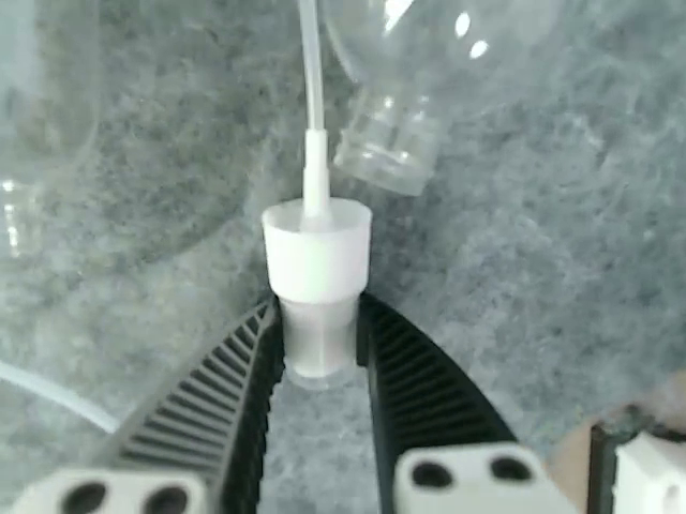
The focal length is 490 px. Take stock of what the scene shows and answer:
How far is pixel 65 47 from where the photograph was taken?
0.10 meters

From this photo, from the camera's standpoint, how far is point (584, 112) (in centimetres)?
11.8

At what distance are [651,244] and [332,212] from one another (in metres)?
0.09

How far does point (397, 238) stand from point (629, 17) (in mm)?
72

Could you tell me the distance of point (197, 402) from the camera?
93 mm

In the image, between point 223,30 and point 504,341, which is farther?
point 504,341

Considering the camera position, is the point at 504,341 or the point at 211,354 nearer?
the point at 211,354

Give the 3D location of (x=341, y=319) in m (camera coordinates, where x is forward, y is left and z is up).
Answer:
(0.125, -0.002, -0.016)

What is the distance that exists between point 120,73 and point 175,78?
11 mm

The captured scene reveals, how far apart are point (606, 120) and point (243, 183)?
89 mm

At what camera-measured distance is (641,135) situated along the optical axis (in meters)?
0.12

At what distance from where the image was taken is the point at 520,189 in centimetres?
12.5

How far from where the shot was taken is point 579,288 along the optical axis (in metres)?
0.14

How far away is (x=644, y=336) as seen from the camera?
14.5 centimetres

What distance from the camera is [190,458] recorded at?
8.1cm

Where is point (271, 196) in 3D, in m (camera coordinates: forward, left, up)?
(0.117, 0.015, 0.015)
